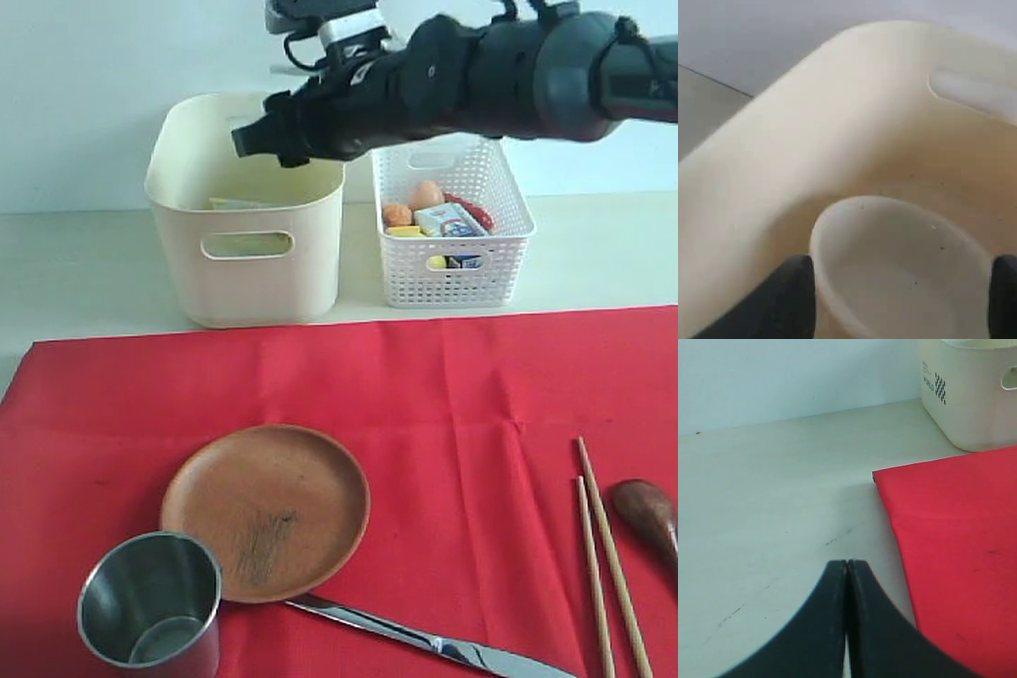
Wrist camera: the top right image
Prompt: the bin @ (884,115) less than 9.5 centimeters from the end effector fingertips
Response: no

